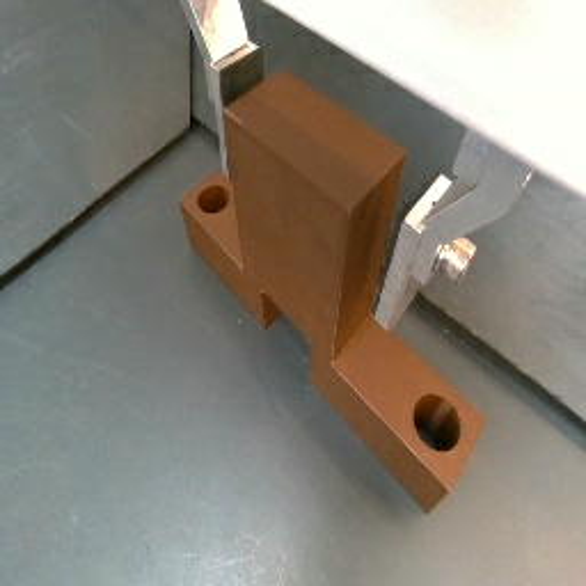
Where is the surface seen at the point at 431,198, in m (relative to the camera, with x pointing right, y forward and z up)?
(0.045, 0.110, 0.023)

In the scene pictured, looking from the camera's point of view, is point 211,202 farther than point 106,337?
Yes

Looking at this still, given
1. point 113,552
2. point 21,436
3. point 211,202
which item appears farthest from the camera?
point 211,202

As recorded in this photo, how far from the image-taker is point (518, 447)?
0.174 m

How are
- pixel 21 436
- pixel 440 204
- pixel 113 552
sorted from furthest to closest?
1. pixel 21 436
2. pixel 113 552
3. pixel 440 204

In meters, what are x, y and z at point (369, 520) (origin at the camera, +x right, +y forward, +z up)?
(0.038, 0.161, -0.076)

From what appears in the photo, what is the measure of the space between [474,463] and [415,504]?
3.4 cm

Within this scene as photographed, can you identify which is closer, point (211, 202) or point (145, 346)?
point (145, 346)

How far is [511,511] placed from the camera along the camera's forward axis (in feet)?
0.529

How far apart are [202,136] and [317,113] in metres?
0.189

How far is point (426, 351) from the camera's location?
0.200 meters

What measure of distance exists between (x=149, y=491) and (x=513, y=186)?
17.1 centimetres

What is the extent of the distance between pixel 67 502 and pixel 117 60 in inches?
8.70

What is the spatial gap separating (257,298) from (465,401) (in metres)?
0.107

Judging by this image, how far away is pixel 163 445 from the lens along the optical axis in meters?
0.179

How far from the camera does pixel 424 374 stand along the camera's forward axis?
0.160m

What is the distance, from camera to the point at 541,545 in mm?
155

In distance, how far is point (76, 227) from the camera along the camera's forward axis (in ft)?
0.820

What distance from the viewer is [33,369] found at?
0.200m

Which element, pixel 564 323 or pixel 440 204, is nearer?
pixel 440 204

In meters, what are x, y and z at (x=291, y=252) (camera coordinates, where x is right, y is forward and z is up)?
(0.002, 0.144, 0.013)

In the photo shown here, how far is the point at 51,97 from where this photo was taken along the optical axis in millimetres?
235

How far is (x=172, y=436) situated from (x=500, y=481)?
15.9cm
